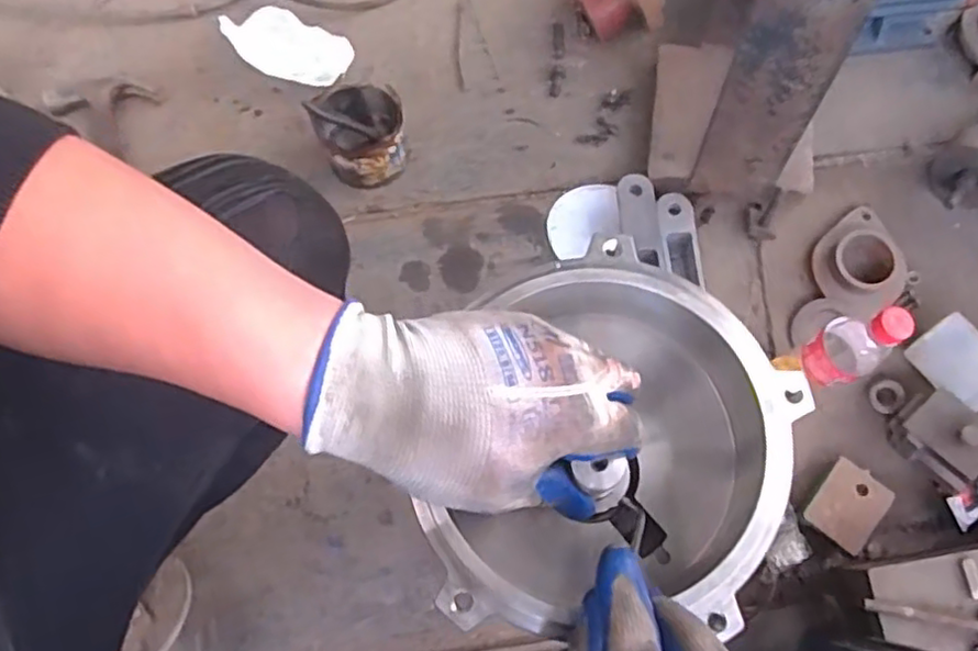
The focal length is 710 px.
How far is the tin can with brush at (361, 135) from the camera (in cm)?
87.1
